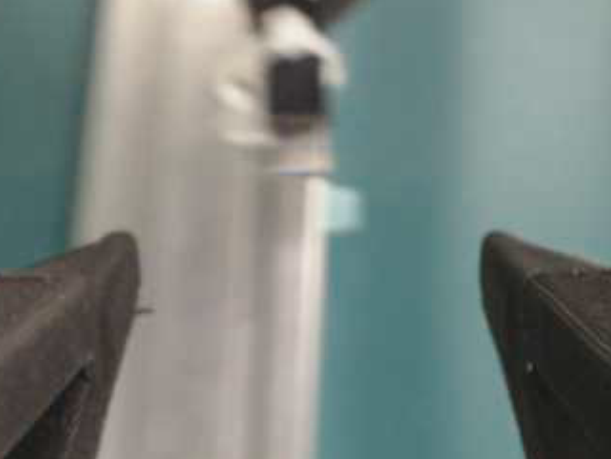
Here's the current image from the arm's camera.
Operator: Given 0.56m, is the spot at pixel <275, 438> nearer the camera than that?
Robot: Yep.
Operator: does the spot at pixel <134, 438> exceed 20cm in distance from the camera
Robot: Yep.
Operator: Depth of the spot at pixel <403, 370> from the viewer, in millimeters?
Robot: Close to 313mm.
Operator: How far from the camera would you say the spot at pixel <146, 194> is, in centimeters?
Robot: Looks like 31.4cm.
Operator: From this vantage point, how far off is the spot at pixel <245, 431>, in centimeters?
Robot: That's 29.8cm.
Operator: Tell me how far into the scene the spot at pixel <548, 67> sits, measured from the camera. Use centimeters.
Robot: It's 34.5cm away.
